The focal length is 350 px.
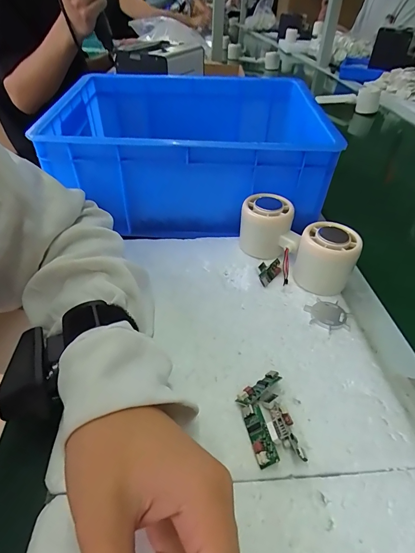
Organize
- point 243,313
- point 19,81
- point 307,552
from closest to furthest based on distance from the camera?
point 307,552
point 243,313
point 19,81

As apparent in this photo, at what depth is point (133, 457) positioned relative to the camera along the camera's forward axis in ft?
0.528

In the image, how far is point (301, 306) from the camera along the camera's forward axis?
334 mm

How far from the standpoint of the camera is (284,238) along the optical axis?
36.6 cm

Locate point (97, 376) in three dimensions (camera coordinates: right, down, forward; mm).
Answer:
(-61, 55, 191)

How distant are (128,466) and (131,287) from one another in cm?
13.9

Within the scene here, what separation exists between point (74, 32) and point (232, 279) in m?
0.611

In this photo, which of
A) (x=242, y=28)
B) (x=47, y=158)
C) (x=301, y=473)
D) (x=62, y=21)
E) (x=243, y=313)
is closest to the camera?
(x=301, y=473)

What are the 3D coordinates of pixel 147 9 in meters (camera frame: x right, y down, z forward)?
(-0.270, -1.205, 1.562)

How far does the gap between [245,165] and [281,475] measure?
281 mm

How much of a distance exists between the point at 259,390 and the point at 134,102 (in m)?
0.484

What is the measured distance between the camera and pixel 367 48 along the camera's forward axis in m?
1.249

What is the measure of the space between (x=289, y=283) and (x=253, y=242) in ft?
0.234

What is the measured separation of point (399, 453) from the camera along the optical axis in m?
0.231

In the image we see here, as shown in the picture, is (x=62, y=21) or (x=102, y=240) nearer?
(x=102, y=240)

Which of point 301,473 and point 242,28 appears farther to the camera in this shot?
point 242,28

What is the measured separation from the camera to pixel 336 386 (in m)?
0.269

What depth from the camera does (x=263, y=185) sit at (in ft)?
1.275

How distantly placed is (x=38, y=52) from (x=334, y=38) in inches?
44.10

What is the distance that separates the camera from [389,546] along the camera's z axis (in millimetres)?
194

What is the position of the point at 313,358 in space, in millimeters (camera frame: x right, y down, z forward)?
(89, 69, 289)

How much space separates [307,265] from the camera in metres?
0.338

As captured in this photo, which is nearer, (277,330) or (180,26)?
(277,330)
